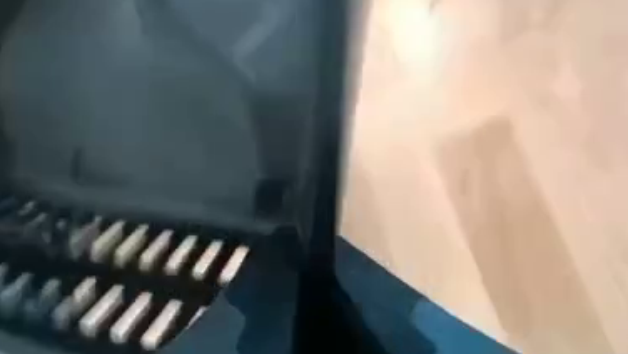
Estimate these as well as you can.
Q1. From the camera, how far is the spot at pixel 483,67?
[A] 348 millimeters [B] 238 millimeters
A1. [A]

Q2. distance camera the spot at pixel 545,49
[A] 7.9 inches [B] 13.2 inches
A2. [B]

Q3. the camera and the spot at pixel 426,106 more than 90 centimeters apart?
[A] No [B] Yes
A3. [A]

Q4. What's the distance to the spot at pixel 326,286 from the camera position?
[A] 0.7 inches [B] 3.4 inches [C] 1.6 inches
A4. [B]

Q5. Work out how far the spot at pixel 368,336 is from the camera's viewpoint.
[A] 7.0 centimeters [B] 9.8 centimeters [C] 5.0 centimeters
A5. [A]

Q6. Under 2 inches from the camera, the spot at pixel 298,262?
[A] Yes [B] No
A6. [B]

